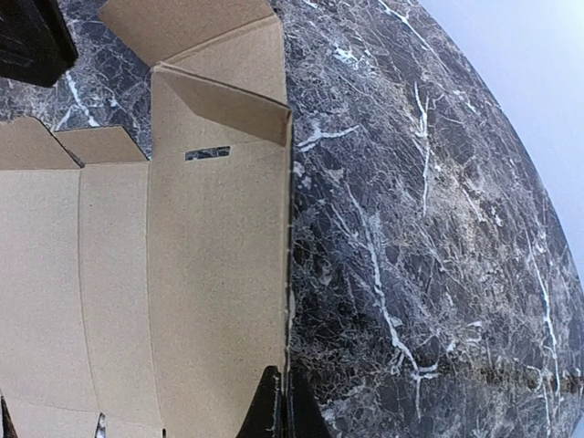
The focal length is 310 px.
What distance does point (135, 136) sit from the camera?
22.7cm

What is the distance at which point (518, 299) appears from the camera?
0.974 ft

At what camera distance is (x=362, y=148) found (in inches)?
11.04

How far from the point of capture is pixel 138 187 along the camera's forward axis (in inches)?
6.62

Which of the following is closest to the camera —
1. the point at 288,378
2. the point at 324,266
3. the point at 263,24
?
the point at 288,378

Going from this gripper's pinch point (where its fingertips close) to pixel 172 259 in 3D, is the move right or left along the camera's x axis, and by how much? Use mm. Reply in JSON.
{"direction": "left", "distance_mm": 58}

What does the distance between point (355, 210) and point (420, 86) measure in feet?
0.651

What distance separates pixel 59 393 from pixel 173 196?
0.163m

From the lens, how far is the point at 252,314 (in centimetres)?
12.6

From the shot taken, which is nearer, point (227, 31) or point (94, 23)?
point (227, 31)

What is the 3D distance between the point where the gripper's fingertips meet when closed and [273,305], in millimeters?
32

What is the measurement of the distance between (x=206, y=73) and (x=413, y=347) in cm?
26.1

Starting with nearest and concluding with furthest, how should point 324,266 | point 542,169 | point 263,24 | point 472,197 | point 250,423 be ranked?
1. point 250,423
2. point 263,24
3. point 324,266
4. point 472,197
5. point 542,169

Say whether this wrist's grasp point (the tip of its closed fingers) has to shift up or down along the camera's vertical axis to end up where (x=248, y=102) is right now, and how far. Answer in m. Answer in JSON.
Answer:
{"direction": "up", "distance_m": 0.096}

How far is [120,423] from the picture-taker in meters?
0.160

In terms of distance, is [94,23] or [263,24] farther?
[94,23]

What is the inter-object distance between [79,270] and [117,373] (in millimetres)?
69

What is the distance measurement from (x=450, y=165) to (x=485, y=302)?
0.510 ft

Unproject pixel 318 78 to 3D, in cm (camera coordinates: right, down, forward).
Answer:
(3.5, -14.1, 29.0)

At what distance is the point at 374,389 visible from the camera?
0.743ft

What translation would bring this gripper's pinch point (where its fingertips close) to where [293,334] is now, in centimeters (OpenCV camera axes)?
(0.7, 3.4, 12.9)

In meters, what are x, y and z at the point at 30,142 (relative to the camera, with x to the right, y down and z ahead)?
(-0.147, -0.045, 0.137)

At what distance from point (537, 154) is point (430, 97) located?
239 mm

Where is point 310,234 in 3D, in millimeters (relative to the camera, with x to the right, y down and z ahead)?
(21, 12, 245)

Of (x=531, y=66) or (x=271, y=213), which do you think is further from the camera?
(x=531, y=66)

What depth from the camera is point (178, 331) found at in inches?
6.00

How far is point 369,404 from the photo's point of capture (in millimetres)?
222
